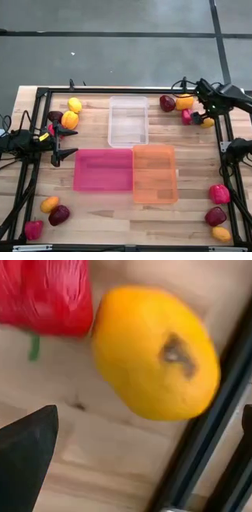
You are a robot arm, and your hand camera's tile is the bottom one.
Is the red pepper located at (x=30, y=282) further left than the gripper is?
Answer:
Yes.
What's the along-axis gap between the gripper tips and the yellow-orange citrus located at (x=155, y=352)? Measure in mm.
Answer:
~31 mm.
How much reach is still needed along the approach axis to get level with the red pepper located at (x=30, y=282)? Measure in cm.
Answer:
~2.3 cm.
